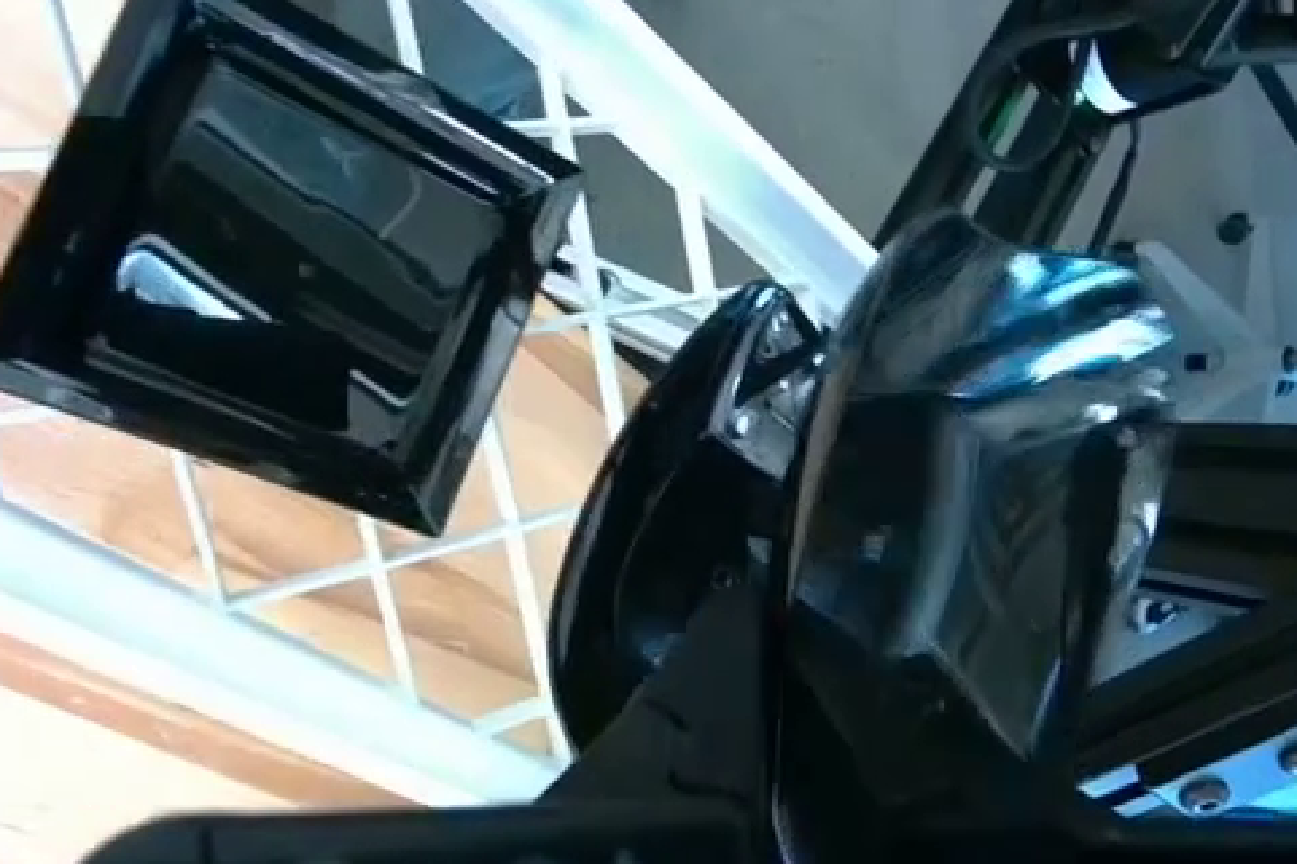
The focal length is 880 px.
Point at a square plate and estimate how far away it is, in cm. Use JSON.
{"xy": [270, 243], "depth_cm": 12.2}
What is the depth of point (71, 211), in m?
0.111
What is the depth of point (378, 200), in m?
0.127
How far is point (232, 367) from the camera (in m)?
0.121
